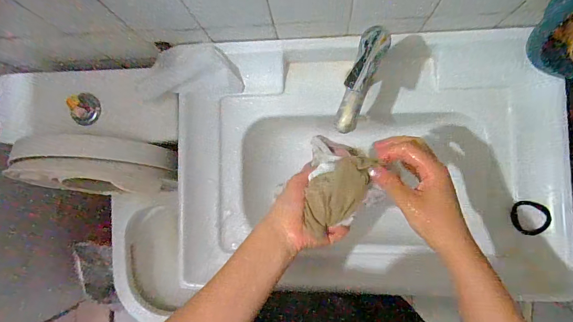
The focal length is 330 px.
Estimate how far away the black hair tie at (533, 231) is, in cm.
49.0
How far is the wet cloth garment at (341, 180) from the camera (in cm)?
35.9
